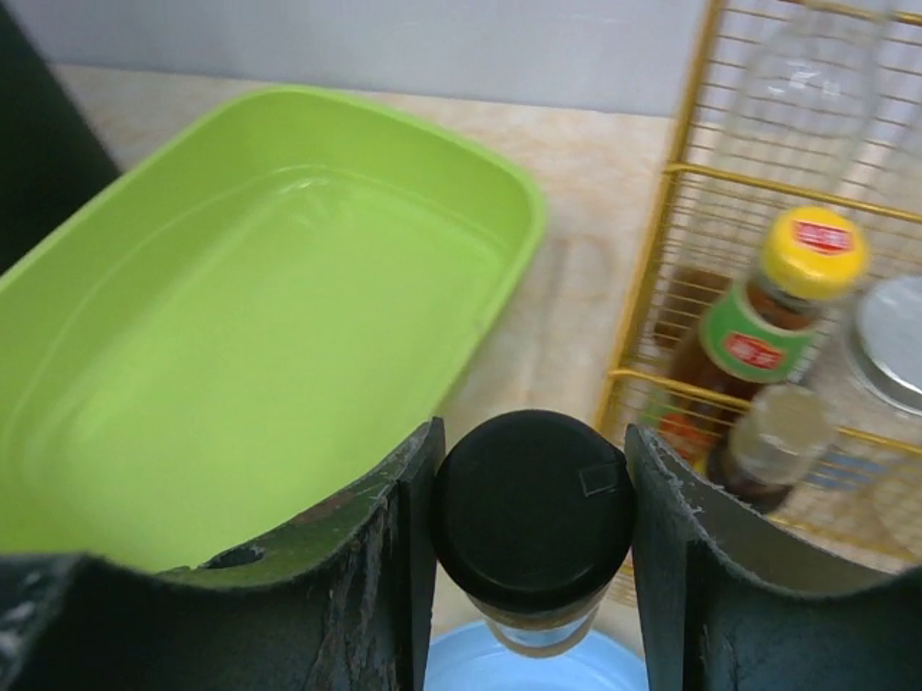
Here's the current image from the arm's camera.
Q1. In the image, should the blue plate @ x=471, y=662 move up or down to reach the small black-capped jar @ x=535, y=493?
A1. Up.

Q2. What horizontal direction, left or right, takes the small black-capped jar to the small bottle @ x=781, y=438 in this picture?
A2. Right.

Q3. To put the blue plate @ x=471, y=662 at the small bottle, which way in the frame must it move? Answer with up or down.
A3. Up.

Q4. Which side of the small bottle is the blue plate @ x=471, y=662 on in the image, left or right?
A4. Left.

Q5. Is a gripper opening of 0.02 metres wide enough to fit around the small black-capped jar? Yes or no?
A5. No.

